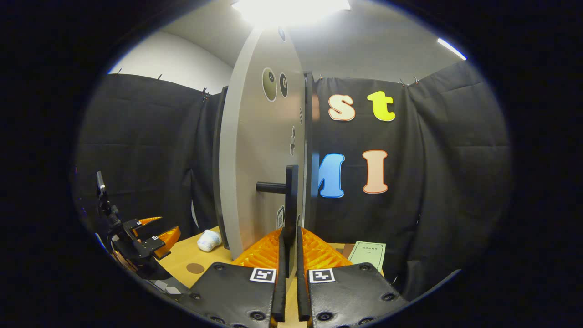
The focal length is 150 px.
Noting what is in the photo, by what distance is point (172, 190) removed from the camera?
829 millimetres

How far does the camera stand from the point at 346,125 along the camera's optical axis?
2.679 feet

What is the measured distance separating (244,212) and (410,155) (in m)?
0.909

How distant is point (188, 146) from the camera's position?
33.31 inches

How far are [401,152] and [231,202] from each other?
2.998 ft

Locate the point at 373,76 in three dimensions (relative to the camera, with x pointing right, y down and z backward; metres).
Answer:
(0.624, -0.795, -0.782)

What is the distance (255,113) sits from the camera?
0.119 metres

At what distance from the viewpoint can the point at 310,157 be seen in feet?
1.366

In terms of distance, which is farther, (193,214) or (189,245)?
(193,214)

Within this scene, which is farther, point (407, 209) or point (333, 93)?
point (333, 93)

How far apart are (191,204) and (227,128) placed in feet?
3.452

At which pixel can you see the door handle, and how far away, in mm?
(289, 204), 118 mm

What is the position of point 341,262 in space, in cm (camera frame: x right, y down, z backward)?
(3.2, 7.1, -7.3)

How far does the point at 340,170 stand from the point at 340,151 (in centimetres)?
12.7

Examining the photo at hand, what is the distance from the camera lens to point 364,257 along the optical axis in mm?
460

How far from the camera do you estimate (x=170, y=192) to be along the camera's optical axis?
826 millimetres

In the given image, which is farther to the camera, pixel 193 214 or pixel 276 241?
pixel 193 214

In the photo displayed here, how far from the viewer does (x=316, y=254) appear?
0.086 m
